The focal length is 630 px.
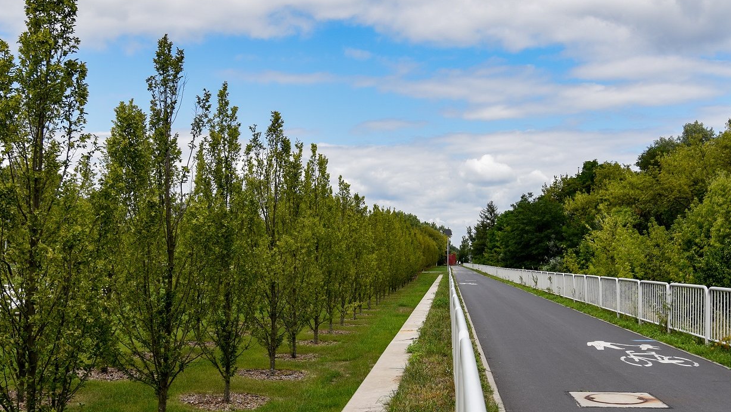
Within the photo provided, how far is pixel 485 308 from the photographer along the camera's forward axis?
80.6ft

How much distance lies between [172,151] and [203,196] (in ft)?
2.77

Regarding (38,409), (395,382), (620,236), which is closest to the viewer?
(38,409)

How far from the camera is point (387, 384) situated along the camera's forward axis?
1010 centimetres

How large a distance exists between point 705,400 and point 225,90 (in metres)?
8.90

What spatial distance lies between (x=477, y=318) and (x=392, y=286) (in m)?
18.8

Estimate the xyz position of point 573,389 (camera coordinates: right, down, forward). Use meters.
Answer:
(3.10, 2.73, 9.24)

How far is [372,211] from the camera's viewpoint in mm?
34750

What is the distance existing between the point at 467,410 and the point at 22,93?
501cm

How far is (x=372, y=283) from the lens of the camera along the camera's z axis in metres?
28.6

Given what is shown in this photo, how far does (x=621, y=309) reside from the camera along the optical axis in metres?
20.3

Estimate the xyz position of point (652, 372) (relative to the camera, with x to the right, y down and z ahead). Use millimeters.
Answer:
(4876, 2834, 10541)

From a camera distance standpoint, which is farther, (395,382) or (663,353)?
(663,353)

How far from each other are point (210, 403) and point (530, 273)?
34475mm

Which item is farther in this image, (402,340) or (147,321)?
(402,340)

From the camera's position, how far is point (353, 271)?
21.3m

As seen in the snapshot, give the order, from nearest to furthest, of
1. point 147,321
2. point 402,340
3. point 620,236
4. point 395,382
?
1. point 147,321
2. point 395,382
3. point 402,340
4. point 620,236

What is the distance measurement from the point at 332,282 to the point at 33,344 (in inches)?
517

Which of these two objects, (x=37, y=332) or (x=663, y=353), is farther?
(x=663, y=353)

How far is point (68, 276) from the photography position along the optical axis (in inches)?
211

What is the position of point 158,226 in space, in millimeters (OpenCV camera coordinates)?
(-2655, 267, 8037)

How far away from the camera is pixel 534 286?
130ft

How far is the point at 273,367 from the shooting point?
525 inches
